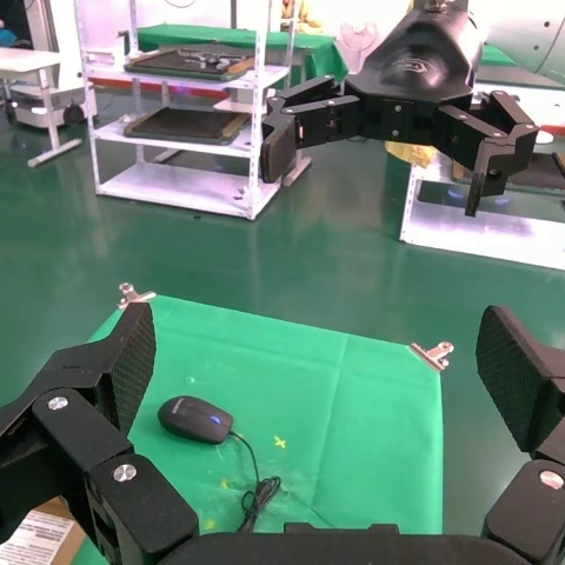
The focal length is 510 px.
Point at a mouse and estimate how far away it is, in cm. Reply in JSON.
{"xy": [192, 418], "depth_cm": 68.3}
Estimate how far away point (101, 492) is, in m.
0.08
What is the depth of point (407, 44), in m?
0.31
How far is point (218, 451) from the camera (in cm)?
68.0
